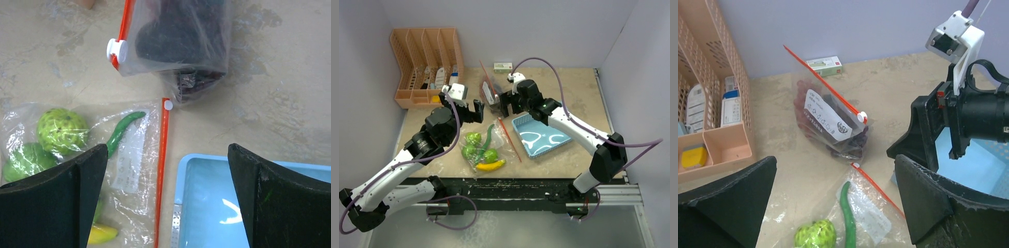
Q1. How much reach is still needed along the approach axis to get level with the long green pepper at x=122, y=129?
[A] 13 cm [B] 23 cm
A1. A

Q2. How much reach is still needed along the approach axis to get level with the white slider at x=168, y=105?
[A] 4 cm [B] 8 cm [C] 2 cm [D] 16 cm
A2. D

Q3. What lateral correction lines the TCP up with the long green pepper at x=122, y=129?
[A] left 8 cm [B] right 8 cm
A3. A

